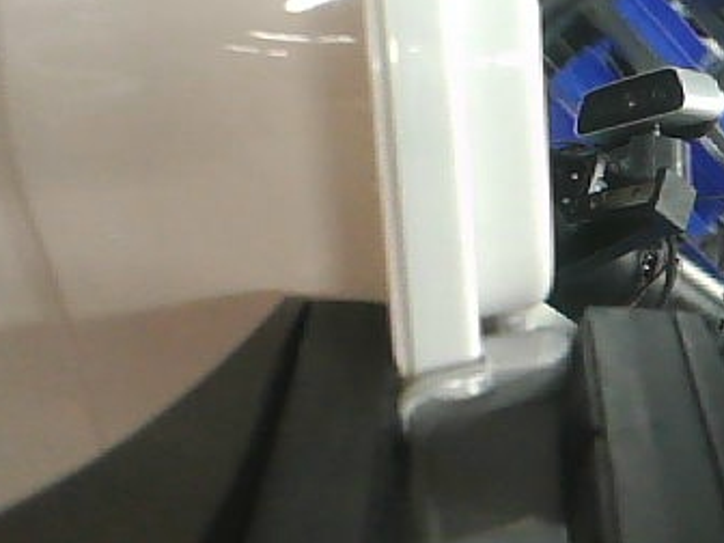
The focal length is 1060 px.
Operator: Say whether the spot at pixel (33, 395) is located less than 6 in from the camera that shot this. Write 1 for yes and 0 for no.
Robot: 1
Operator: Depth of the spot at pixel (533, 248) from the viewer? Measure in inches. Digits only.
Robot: 3.9
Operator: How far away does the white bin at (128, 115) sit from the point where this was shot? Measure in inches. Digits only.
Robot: 4.5
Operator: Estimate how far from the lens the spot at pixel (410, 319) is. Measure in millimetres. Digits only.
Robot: 94
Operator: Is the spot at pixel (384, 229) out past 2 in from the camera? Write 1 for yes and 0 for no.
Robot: 1
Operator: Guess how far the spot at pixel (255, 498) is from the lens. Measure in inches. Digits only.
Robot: 3.2
